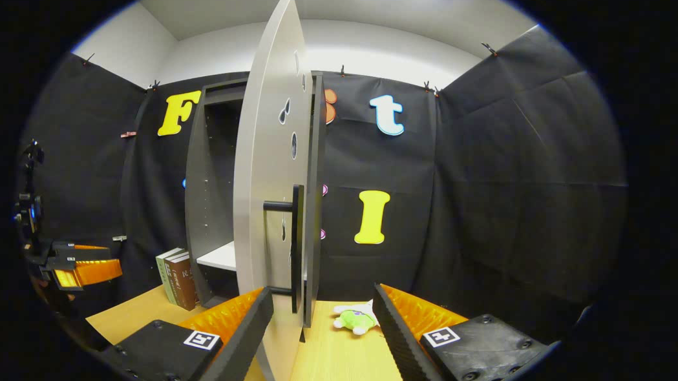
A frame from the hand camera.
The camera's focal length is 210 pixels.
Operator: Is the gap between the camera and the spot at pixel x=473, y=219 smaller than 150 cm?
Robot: yep
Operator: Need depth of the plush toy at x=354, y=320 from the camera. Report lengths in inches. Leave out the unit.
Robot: 23.9
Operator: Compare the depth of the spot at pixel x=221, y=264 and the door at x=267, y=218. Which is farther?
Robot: spot at pixel x=221, y=264
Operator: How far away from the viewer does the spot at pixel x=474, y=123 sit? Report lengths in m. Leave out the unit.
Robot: 0.779
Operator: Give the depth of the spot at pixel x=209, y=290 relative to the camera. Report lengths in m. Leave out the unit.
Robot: 0.549
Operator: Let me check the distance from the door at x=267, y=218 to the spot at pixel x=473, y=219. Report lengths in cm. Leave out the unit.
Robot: 89.1
